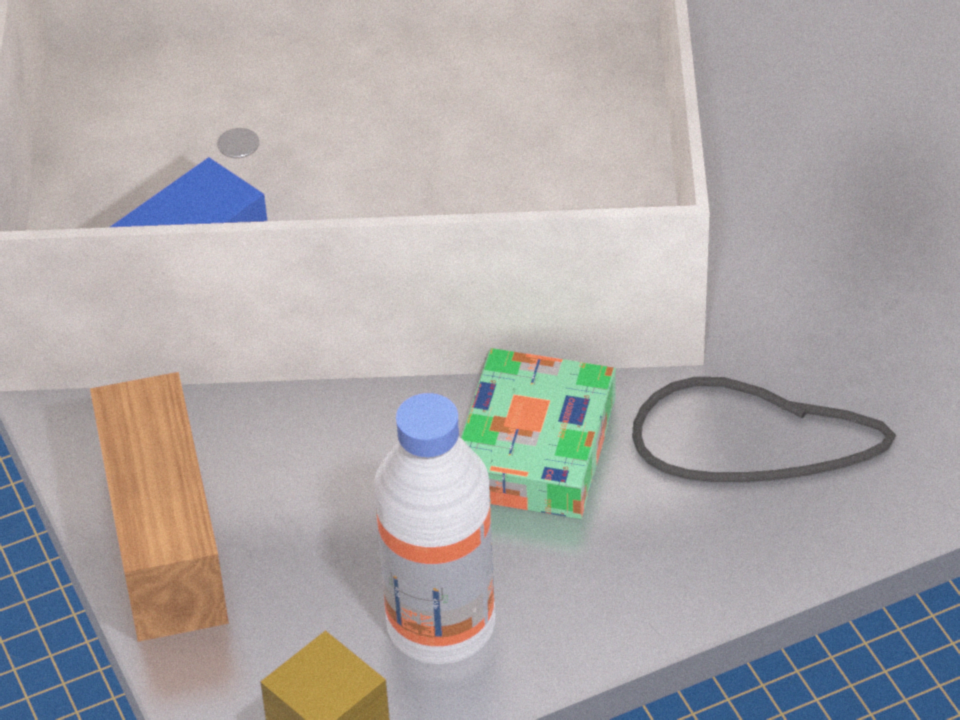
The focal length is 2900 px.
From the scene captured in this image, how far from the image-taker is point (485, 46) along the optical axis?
1.826 meters

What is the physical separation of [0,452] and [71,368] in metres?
1.256

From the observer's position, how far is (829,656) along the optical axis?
2659mm

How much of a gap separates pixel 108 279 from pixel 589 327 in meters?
0.267

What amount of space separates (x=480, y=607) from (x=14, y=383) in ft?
1.067

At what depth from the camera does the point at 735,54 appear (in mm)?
1818

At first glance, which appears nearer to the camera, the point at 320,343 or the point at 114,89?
the point at 320,343

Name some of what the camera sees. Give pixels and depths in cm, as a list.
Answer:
- bottle (435,536): 142.7 cm
- block (159,507): 150.5 cm

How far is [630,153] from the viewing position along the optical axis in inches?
69.10

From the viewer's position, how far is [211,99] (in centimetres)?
180.0

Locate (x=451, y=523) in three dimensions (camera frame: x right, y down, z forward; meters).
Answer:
(-0.014, 0.080, 1.422)

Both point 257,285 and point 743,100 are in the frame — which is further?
point 743,100

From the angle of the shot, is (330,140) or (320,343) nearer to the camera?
(320,343)

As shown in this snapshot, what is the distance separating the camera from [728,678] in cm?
264.6

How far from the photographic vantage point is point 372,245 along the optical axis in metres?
1.564

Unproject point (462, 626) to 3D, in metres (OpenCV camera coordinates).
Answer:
(-0.009, 0.136, 1.485)

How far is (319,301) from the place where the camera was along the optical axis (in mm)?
1595

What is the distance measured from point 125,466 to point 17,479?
133.8 centimetres
